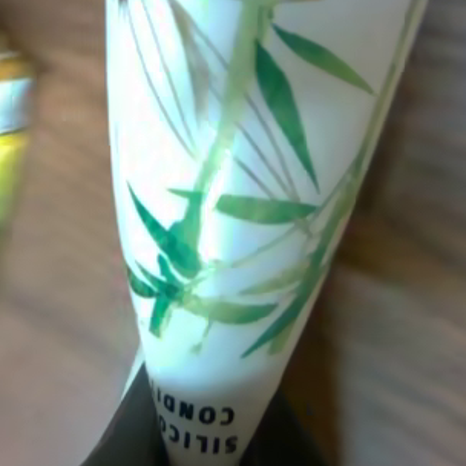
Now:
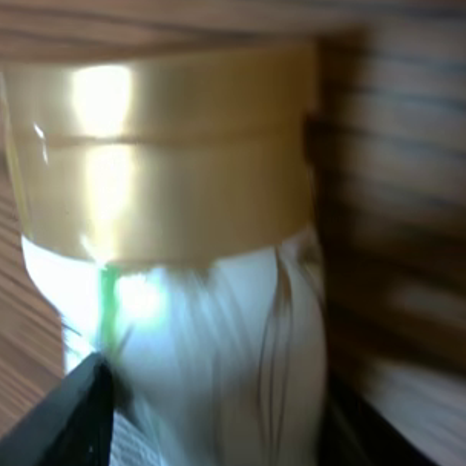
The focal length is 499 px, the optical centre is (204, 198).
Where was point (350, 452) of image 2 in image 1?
on the gripper
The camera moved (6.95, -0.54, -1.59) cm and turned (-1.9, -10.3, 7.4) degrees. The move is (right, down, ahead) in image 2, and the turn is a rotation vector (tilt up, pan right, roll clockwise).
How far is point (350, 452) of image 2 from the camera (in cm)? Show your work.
Match in image 1: it moves with the camera, so can't triangulate
Depth ≈ 6.3 cm
